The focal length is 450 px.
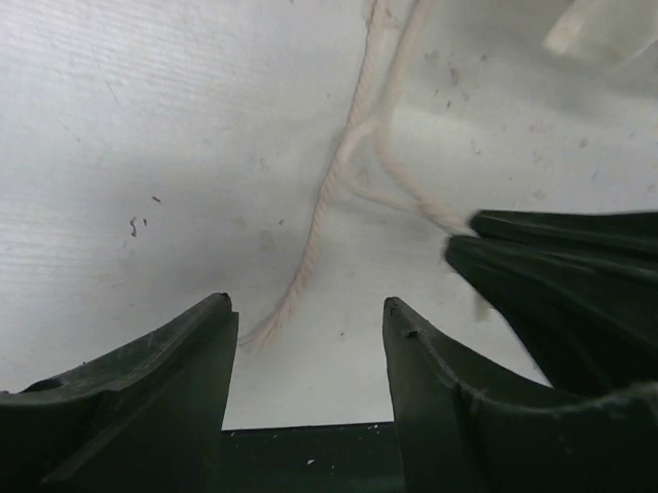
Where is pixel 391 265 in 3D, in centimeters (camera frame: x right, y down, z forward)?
(3.5, 1.1, 25.5)

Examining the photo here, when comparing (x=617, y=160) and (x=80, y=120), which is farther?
(x=617, y=160)

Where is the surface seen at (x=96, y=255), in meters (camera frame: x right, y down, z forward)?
(-0.105, 0.004, 0.197)

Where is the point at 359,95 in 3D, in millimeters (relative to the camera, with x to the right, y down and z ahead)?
(15, -76, 224)

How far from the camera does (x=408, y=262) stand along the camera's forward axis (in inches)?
10.18

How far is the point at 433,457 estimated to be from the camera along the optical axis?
0.254 feet

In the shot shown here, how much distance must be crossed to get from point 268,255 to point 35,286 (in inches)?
4.15

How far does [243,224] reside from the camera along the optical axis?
218 mm

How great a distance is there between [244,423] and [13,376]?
4.51 inches

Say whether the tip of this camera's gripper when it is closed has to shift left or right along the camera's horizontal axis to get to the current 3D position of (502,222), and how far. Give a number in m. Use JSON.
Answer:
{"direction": "right", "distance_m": 0.060}

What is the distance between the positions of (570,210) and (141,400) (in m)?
0.296

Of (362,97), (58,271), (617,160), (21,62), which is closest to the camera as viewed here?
(21,62)

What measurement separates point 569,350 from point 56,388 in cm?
12.3

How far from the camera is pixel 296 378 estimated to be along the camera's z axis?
0.822ft

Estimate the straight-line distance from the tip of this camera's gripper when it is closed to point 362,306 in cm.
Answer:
11.0

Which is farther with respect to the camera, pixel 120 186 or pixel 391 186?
pixel 391 186

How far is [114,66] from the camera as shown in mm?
183

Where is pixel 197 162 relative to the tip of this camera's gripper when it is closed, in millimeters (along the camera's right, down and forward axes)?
(-53, -57, 55)

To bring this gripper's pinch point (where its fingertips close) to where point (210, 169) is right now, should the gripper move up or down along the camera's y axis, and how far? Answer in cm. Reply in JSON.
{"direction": "up", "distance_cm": 5.4}

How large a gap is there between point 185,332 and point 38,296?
13.0cm

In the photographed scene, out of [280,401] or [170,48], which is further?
[280,401]

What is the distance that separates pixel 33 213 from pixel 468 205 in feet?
0.729

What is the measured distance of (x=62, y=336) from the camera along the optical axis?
20.0cm

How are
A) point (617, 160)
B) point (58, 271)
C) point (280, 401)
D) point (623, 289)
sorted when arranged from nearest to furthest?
point (623, 289) → point (58, 271) → point (280, 401) → point (617, 160)

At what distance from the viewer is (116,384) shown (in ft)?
0.236

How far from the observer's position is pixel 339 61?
0.216 metres

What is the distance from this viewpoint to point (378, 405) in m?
0.276
